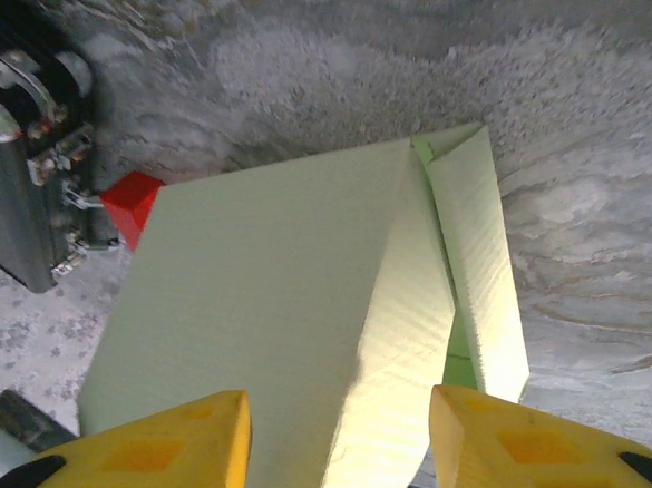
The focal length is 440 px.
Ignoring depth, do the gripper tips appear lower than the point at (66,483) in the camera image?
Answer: No.
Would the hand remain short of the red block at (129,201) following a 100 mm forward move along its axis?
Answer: Yes.
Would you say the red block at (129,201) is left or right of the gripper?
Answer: left
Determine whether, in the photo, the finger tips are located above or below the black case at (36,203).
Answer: Below.
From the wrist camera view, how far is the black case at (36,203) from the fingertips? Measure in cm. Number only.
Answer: 26.1
